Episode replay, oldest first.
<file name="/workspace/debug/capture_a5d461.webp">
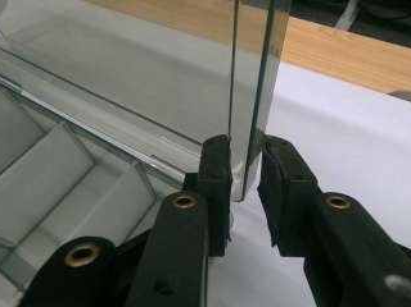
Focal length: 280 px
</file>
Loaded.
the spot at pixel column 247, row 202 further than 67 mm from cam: yes
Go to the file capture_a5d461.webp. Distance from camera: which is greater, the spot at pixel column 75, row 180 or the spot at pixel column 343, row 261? The farther one is the spot at pixel column 75, row 180.
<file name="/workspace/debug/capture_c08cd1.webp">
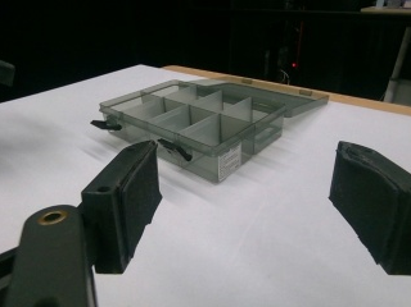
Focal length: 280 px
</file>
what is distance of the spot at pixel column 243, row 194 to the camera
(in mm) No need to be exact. Its depth is about 251 mm.
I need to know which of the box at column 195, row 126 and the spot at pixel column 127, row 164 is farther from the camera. It's the box at column 195, row 126.
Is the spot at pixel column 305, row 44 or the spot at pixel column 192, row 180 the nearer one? I'd say the spot at pixel column 192, row 180.
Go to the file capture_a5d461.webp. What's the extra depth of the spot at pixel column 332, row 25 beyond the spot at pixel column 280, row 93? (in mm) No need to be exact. The gap is 1171 mm.
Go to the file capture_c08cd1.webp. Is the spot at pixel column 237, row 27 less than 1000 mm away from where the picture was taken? no
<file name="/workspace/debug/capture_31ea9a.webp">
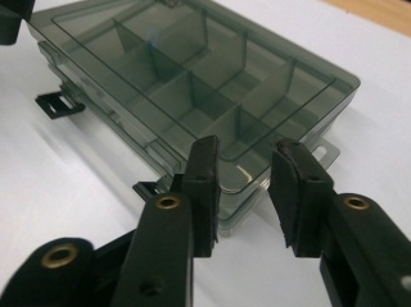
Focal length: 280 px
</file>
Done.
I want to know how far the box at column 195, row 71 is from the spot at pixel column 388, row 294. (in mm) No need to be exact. Roughly 189 mm in a straight line.
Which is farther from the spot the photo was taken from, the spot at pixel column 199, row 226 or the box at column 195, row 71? The box at column 195, row 71 is the farther one.
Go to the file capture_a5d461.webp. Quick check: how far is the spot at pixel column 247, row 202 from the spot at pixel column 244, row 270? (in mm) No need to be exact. roughly 37 mm
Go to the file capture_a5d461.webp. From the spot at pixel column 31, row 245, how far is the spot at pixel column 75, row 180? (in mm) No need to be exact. I get 40 mm.
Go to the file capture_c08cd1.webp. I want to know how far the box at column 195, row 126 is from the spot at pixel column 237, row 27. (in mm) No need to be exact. Around 1379 mm.
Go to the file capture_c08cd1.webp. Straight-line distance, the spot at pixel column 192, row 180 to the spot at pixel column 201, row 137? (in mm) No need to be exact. About 51 mm.
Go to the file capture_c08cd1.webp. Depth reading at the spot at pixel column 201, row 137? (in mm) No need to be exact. Looks like 298 mm.
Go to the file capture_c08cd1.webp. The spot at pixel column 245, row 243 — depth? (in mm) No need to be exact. Depth: 203 mm.
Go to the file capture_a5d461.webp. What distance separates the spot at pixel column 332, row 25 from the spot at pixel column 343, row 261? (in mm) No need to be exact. approx 1610 mm
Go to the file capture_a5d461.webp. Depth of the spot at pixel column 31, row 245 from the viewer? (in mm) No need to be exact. 154 mm, roughly.
